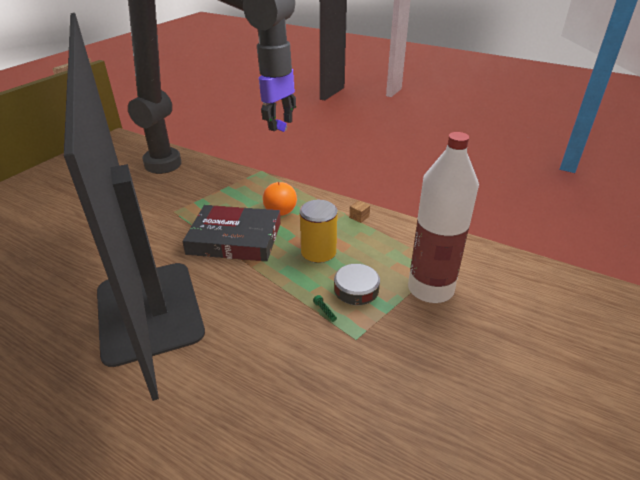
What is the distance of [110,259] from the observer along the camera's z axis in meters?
0.467

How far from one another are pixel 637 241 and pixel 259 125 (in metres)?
2.479

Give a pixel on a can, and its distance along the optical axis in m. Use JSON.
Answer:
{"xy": [318, 231], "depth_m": 0.924}

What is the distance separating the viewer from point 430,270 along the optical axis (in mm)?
843

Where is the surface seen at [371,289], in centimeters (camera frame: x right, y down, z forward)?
(9.3, 8.9, 86.5)

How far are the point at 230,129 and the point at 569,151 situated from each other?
2.248 meters

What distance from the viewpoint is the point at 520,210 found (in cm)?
263.4

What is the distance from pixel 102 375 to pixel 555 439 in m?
0.683

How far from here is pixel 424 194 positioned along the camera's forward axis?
0.781 metres

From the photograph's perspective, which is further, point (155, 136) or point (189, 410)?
point (155, 136)

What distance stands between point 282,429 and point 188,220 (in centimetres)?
57.5

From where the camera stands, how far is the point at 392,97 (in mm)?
3969

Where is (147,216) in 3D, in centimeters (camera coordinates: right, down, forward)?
(-40.0, -5.5, 111.4)

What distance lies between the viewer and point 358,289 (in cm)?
86.4

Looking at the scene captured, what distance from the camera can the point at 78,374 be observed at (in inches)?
30.02

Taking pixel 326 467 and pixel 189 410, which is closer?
pixel 326 467

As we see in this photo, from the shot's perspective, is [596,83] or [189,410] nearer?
[189,410]

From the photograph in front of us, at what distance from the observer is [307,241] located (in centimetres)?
94.8
